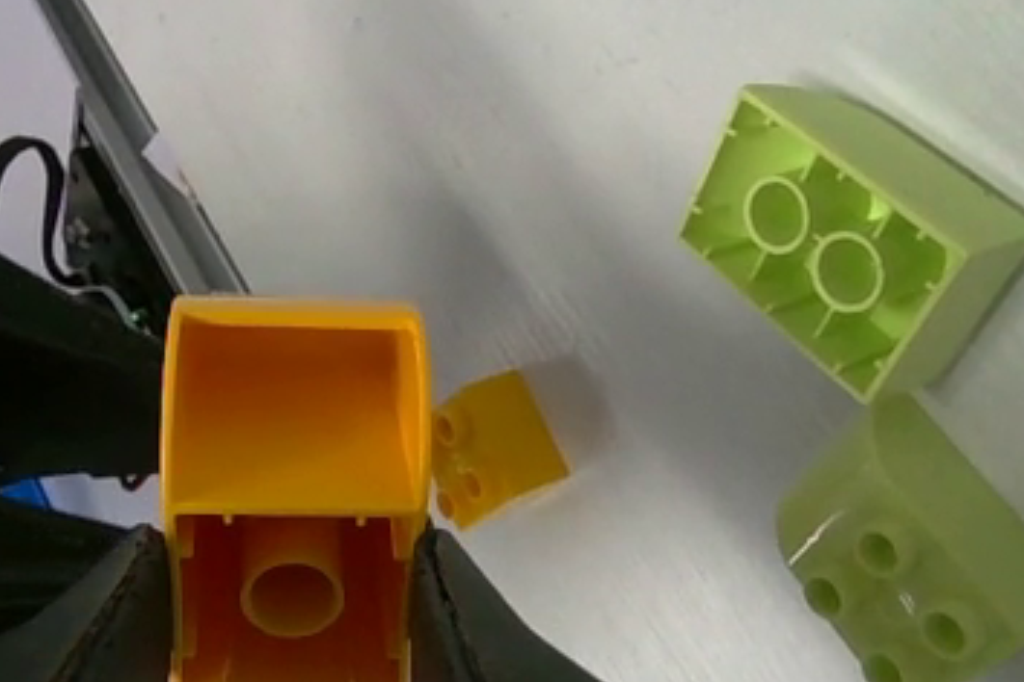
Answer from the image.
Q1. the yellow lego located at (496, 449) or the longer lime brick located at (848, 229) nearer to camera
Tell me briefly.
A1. The longer lime brick, I think.

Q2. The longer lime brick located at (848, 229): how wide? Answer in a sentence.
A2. It's about 2.0 inches across.

